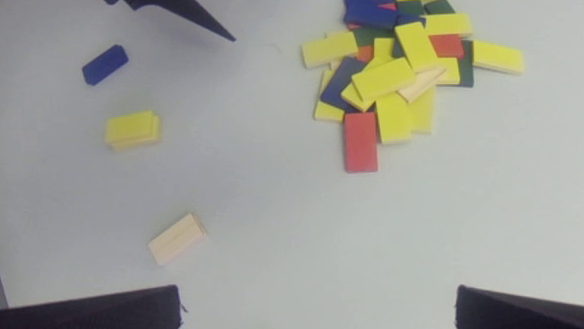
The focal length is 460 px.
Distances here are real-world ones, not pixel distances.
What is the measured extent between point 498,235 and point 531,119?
94mm

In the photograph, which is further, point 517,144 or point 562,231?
point 517,144

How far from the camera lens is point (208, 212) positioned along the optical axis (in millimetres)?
324

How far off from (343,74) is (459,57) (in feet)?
0.296

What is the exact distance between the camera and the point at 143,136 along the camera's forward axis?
34.6cm

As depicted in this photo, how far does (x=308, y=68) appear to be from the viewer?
0.356 m

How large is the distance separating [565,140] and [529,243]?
0.280 feet

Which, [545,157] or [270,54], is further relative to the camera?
[270,54]

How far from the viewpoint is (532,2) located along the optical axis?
34.6cm

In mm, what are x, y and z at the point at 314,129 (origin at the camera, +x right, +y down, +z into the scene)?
(16, -25, 334)

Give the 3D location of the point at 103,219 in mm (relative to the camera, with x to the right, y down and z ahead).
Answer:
(-149, 42, 339)

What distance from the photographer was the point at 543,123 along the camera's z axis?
0.300 metres

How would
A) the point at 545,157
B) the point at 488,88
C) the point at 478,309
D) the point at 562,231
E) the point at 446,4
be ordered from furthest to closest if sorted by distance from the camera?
1. the point at 446,4
2. the point at 488,88
3. the point at 545,157
4. the point at 562,231
5. the point at 478,309

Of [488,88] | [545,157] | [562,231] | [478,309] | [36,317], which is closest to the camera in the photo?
[36,317]

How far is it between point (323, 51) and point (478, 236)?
181 mm

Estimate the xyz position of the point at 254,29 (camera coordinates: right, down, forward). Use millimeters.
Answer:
(-33, -117, 386)

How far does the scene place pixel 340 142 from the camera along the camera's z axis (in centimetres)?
32.5

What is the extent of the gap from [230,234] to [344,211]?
3.15 inches

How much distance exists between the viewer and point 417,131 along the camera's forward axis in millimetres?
314

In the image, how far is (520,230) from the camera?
274 mm

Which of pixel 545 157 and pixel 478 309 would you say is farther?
pixel 545 157

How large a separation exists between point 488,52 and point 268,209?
0.203m

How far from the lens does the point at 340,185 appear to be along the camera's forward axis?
1.025ft
